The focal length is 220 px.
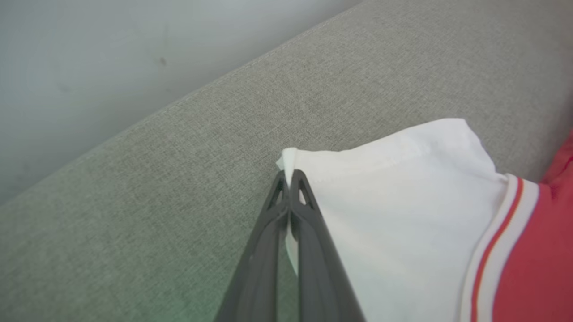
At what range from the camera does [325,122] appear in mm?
139

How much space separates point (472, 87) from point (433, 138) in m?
0.080

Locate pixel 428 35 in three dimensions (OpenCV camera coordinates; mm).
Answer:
(133, -109, 194)

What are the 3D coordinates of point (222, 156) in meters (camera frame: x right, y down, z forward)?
(-0.035, 0.002, 0.123)

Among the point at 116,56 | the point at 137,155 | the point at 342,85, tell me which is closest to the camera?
the point at 137,155

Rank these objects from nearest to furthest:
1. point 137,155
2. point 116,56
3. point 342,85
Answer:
1. point 137,155
2. point 342,85
3. point 116,56

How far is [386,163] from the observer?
5.08 inches

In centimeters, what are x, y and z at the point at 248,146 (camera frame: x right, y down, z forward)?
(-2.1, -0.4, 12.7)

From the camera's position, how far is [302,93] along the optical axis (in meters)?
0.146

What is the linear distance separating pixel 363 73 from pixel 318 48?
4.0 cm

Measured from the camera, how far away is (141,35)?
20.7cm

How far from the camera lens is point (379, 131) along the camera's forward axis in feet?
0.466

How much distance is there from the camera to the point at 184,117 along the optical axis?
0.131 m

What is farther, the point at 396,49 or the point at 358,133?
the point at 396,49

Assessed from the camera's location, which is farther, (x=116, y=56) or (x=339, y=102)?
(x=116, y=56)

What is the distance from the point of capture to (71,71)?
0.614 feet

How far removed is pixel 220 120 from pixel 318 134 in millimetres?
60

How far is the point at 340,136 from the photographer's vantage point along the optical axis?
5.33 inches

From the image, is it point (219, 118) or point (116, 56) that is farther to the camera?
point (116, 56)

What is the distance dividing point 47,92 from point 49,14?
7.5 centimetres

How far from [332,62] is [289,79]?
41mm

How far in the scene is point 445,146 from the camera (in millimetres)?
136

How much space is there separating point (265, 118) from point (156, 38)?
0.177 meters
